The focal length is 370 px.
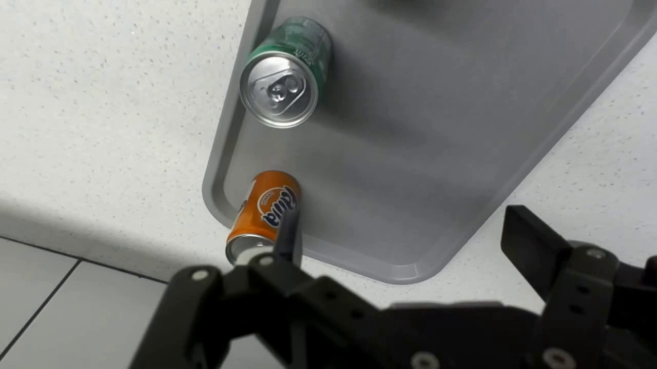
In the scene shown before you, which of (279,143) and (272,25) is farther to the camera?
(279,143)

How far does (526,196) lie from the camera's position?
415 mm

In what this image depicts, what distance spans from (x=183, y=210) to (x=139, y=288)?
0.154 m

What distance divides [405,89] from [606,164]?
0.227 metres

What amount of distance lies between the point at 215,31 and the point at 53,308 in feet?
1.317

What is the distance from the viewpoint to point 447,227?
445 mm

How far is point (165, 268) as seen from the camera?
0.525 metres

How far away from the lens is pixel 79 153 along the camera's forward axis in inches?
16.68

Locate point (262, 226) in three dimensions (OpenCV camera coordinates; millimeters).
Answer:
(-63, 42, 340)

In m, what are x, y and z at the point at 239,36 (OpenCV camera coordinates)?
(-0.083, -0.130, 0.339)

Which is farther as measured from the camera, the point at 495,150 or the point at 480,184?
the point at 480,184

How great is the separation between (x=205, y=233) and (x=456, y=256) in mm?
322

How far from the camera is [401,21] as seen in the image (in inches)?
12.56

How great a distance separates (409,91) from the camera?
0.354 metres

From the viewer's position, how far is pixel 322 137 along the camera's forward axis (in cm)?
38.9

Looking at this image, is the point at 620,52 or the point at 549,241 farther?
the point at 620,52

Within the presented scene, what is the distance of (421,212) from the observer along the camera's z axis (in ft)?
1.432

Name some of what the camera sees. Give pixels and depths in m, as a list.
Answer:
- orange can (264,204): 0.363 m
- green can (282,82): 0.248 m
- tray (437,128): 0.374 m
